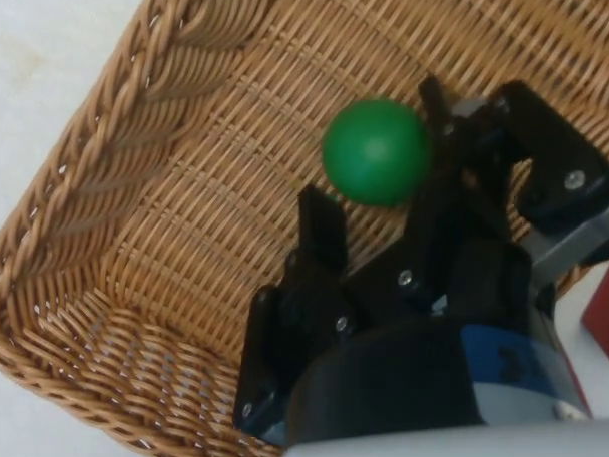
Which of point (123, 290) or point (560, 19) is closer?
point (560, 19)

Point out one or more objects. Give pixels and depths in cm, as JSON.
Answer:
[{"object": "ball", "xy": [376, 151], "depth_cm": 23.4}]

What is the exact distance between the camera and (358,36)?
0.255 meters

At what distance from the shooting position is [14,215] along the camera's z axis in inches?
9.01

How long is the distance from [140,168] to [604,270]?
0.229 meters

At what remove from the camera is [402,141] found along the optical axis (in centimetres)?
23.4

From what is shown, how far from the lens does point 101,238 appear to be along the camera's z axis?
279 mm

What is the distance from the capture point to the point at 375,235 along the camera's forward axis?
0.288 meters

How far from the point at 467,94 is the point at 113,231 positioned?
16.9cm

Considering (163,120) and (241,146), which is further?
(241,146)

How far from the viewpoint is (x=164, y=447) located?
0.895 ft

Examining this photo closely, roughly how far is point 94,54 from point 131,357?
0.460 feet

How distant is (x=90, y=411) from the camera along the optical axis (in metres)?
0.268

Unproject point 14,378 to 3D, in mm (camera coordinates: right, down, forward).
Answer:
(-122, 63, 258)

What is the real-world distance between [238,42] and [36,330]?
0.495ft

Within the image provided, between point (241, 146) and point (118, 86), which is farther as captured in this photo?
point (241, 146)

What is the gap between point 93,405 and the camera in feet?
0.874

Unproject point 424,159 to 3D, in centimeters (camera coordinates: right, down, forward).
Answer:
(4.7, -2.7, 23.9)
